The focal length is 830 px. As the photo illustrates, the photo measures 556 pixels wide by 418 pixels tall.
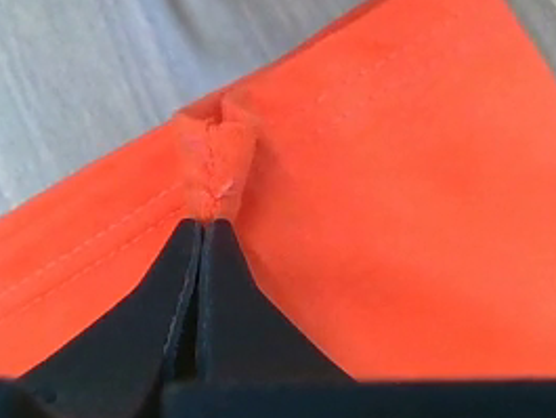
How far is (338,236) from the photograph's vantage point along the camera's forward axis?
0.20m

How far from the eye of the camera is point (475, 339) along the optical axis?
0.672 feet

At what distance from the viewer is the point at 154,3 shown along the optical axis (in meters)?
0.21

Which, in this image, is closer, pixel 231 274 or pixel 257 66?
pixel 231 274

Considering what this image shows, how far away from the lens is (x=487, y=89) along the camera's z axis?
204 mm

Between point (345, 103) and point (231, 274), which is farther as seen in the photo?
point (345, 103)

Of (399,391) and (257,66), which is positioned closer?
(399,391)

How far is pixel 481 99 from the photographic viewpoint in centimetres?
20.4

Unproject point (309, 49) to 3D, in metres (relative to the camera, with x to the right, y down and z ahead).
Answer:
(0.008, -0.040, 0.206)

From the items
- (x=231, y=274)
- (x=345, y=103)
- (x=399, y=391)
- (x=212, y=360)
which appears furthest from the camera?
(x=345, y=103)

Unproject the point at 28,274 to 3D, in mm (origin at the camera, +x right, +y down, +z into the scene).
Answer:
(-65, 17, 214)

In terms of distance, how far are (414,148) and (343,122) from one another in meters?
0.02

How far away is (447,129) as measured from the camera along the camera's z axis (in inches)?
8.03

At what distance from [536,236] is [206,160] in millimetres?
81

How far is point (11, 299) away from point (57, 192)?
3.0 cm

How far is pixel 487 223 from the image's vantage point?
202 millimetres

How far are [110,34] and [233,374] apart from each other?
0.482 feet

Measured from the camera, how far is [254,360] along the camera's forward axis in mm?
87

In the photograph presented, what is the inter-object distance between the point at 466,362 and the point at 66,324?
100 mm

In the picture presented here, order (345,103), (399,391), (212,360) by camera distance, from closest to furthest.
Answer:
(399,391) < (212,360) < (345,103)

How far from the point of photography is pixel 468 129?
0.20 meters

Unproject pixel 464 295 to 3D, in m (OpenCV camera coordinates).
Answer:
(0.044, 0.020, 0.203)
